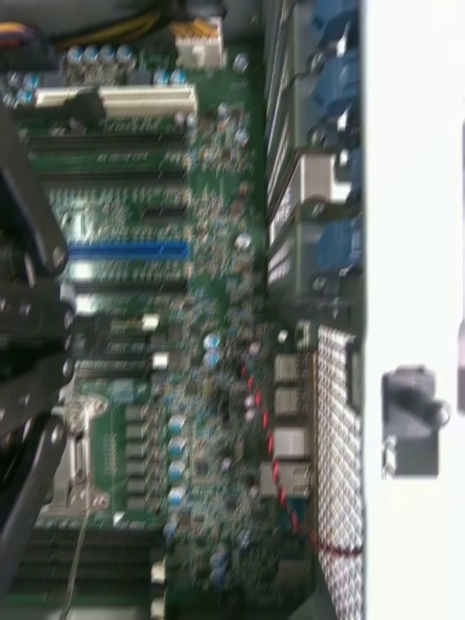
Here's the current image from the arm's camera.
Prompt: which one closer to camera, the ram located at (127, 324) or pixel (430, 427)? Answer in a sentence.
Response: Pixel (430, 427) is nearer.

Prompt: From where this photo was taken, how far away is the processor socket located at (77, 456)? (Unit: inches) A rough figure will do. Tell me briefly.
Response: 9in or so.

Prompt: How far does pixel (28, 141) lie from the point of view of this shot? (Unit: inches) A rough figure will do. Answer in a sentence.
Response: The depth is 8in.

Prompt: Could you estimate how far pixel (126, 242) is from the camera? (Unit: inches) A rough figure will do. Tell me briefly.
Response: Approximately 8in.

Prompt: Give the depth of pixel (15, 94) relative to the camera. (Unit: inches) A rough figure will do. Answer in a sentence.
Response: The depth is 9in.

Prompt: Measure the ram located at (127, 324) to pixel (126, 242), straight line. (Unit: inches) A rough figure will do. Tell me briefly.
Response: Estimated: 2in.

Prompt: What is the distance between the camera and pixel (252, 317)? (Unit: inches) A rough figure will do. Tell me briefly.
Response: 9in, roughly.

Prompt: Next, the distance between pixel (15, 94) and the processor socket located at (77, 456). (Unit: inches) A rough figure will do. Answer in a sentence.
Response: My estimate is 8in.

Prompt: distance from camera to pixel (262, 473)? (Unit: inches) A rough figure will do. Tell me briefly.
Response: Around 7in.

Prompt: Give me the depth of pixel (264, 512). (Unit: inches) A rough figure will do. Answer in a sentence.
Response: Its depth is about 9in.

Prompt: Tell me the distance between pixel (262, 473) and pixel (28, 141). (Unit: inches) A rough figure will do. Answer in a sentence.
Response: The distance is about 9in.

